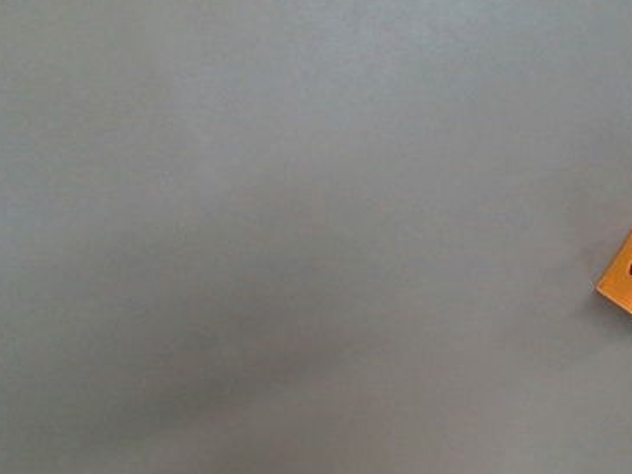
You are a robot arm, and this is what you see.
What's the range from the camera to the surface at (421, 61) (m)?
0.521
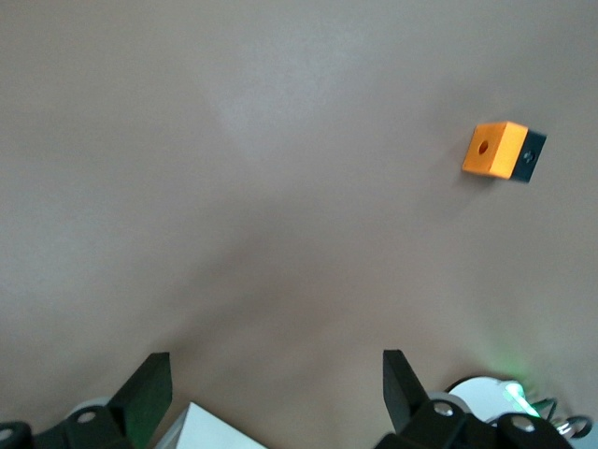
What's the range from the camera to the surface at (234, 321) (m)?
0.588
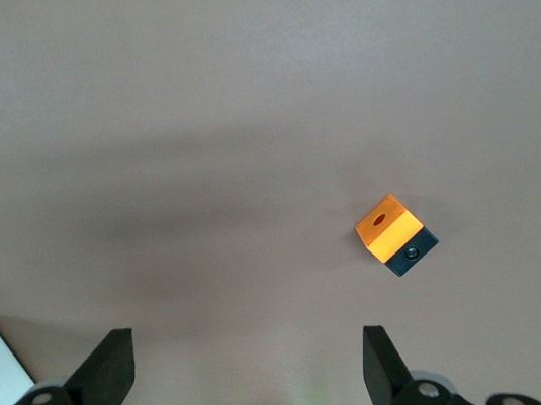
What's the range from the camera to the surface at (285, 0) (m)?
0.482
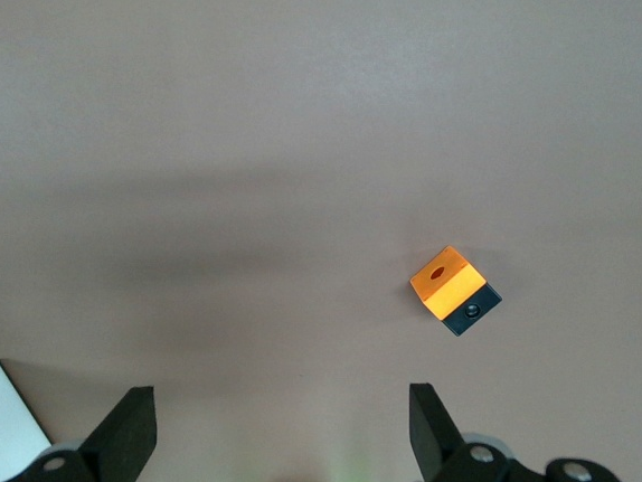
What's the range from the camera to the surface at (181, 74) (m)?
0.502
